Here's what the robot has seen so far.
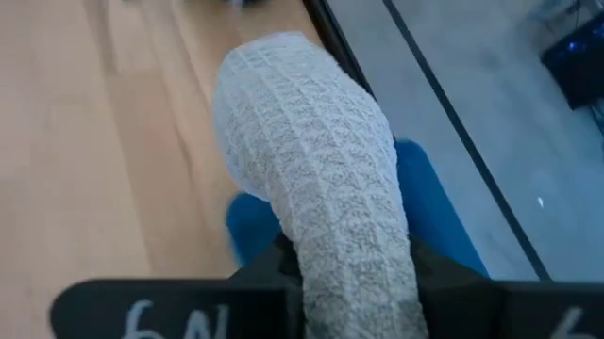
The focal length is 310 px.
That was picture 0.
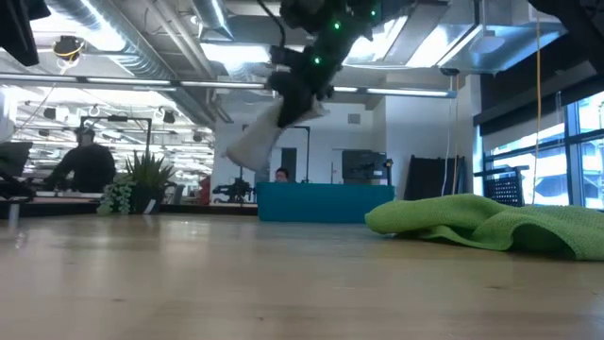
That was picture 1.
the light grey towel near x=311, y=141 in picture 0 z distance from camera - 8.2 centimetres.
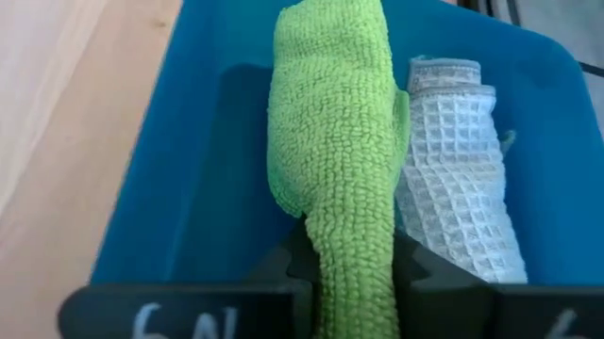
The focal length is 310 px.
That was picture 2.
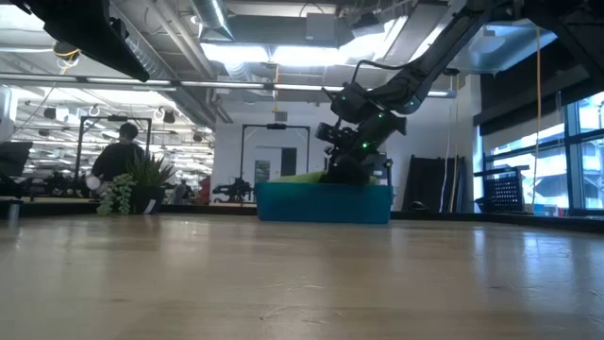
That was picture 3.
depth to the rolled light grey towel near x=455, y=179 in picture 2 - 15.4 centimetres.
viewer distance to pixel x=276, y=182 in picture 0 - 8.3 centimetres.
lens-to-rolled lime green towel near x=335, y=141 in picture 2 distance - 8.9 centimetres.
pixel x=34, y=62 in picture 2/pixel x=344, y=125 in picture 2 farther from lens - Pixel x=34, y=62 in picture 2.
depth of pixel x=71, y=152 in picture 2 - 14.8 centimetres.
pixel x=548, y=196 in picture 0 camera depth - 147.6 centimetres.
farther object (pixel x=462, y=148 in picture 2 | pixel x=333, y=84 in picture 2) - Pixel x=462, y=148 in picture 2.
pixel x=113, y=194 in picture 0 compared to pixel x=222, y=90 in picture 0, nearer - Pixel x=222, y=90 in picture 0.
